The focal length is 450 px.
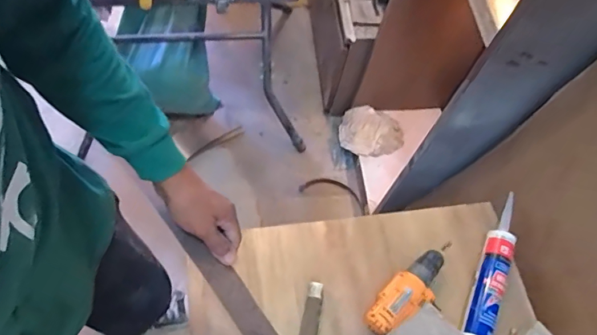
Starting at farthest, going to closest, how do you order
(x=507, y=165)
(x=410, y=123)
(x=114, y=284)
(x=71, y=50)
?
(x=410, y=123) → (x=507, y=165) → (x=114, y=284) → (x=71, y=50)

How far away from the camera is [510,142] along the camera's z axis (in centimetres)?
93.8

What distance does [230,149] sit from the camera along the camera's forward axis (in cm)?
155.9

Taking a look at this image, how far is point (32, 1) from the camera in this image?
14.35 inches

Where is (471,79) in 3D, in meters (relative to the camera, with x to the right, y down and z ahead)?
(0.329, -0.167, 0.890)

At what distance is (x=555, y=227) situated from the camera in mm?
814

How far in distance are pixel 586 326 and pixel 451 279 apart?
0.222 m

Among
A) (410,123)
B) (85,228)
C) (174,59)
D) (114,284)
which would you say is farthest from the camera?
(410,123)

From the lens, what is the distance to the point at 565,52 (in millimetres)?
784

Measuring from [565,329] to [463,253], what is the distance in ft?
0.675

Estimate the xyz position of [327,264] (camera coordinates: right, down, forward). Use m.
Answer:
(0.052, 0.181, 0.825)

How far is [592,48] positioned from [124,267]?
83.3cm

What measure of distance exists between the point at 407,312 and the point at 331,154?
0.880m

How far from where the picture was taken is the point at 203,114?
1.577m

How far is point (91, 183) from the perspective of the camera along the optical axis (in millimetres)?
541

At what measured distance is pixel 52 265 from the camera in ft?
1.349

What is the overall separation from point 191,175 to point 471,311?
1.773ft

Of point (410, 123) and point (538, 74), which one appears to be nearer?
point (538, 74)

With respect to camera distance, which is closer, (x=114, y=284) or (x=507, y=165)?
(x=114, y=284)

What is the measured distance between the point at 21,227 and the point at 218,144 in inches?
50.01

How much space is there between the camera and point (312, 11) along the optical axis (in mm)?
1910

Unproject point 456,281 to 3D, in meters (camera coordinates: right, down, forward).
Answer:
(0.280, 0.204, 0.807)

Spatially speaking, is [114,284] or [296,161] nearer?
[114,284]
